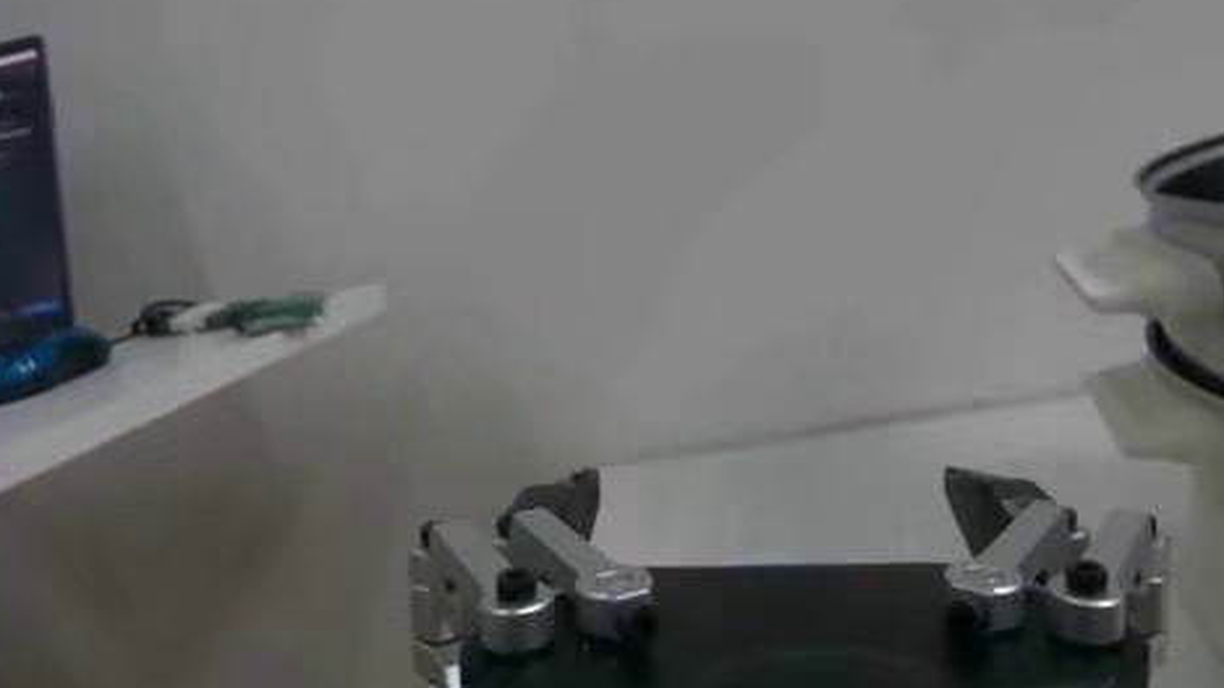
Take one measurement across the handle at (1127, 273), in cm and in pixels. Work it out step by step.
Physical size ≈ 5.8 cm
Opposite edges: (1063, 273), (1217, 273)
Size in pixels = 1217 - 1063 = 154 px
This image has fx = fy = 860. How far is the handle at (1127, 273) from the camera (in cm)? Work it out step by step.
Distance from the camera = focal length * physical size / size in pixels = 860 * 5.8 / 154 = 32.4 cm
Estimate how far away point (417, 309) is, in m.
0.77
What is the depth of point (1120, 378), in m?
0.38
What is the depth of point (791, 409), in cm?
74.7
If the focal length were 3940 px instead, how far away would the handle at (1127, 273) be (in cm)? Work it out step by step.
Distance from the camera = focal length * physical size / size in pixels = 3940 * 5.8 / 154 = 148.4 cm
